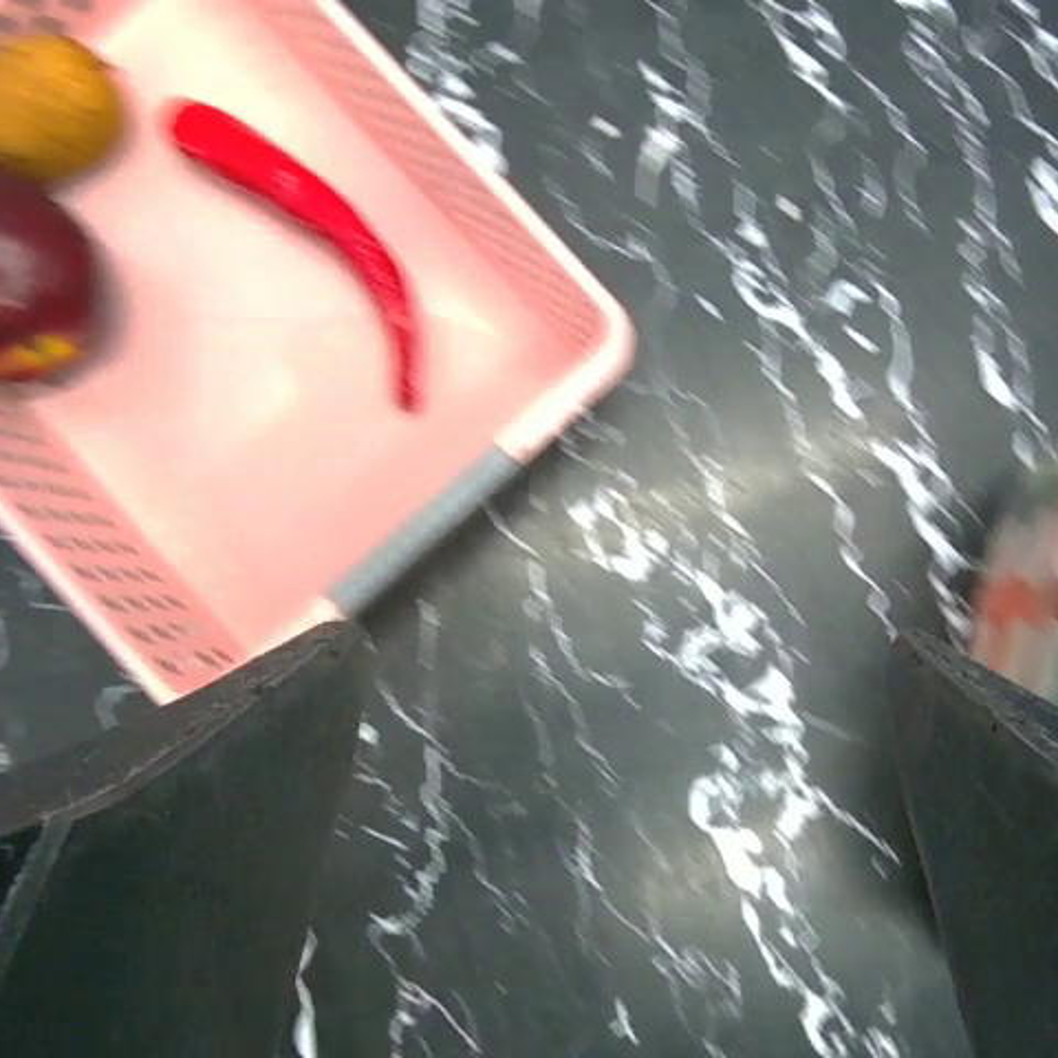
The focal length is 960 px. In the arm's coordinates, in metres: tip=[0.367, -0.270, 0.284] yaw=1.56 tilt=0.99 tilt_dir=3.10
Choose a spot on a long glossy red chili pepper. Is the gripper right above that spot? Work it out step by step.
Long glossy red chili pepper: pixel (214, 137)
Going straight down, the gripper lands at: (599, 649)
Gap right in the picture ≈ -0.163 m
Gap up in the picture ≈ 0.211 m
Picture right, in the arm's axes = (cos(yaw), sin(yaw)) = (cos(1.56), sin(1.56)) = (0.011, 1.000)
Picture up, in the arm's axes = (-sin(yaw), cos(yaw)) = (-1.000, 0.011)
Move = gap right × picture right + gap up × picture up = -0.163 × (0.011, 1.000) + 0.211 × (-1.000, 0.011) = (-0.213, -0.161) m
Target = tip + move = (0.367, -0.270) + (-0.213, -0.161) = (0.154, -0.431) m
Distance to move = √((-0.213)² + (-0.161)²) = 0.267 m
Lined up (within 0.02 m)? 0.267 ≥ 0.02, so no
